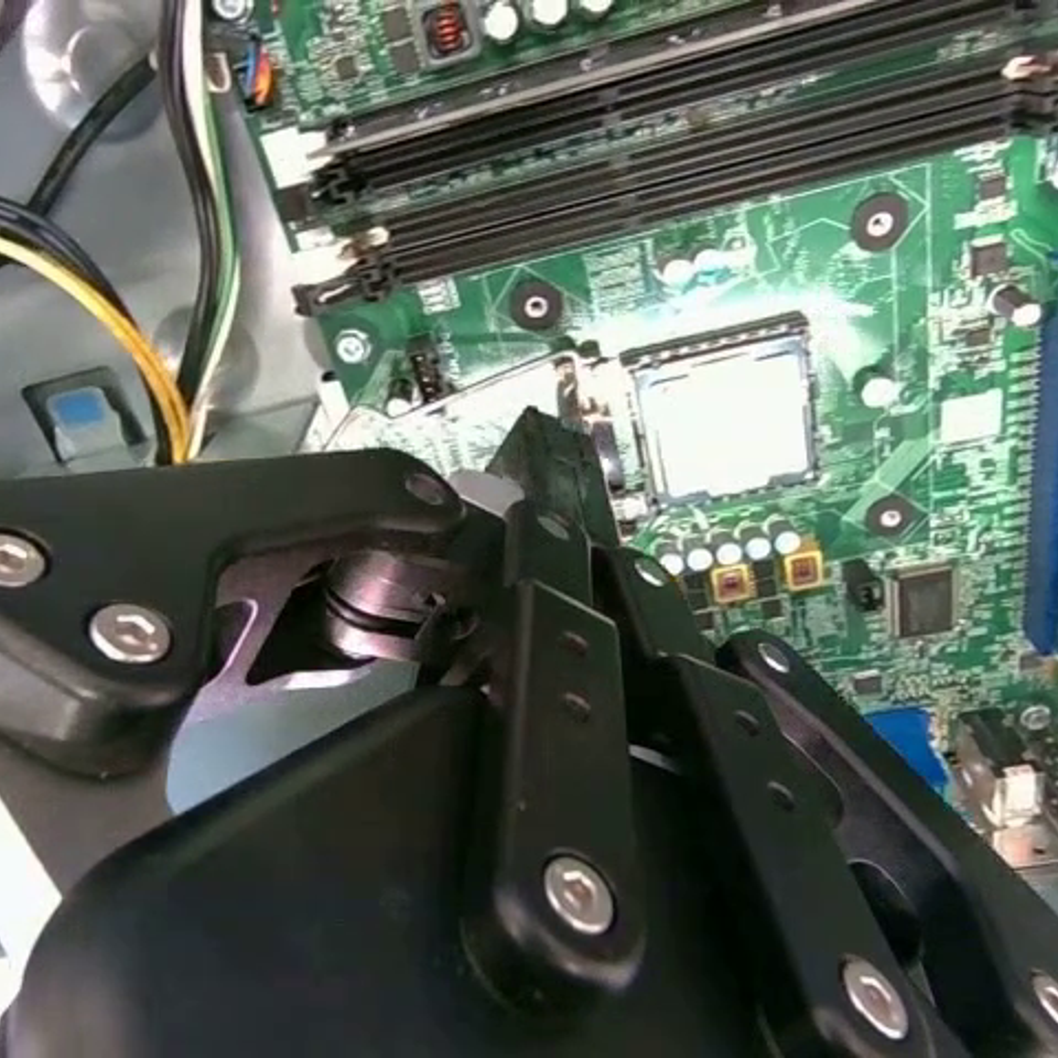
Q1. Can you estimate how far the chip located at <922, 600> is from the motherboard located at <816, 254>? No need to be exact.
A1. 10cm

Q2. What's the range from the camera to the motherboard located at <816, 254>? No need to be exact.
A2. 19cm

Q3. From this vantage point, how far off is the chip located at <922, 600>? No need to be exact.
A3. 23cm

